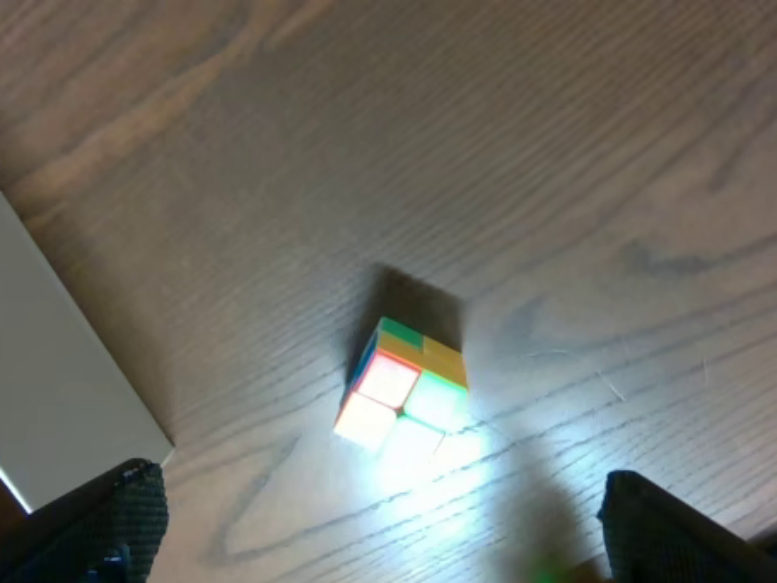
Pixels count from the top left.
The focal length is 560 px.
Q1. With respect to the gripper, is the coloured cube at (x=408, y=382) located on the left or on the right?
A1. right

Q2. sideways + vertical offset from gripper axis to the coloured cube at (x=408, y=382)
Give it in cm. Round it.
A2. right: 1, down: 7

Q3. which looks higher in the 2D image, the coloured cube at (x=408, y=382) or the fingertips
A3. the coloured cube at (x=408, y=382)

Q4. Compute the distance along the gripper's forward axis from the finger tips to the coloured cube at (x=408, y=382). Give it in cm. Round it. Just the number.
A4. 15

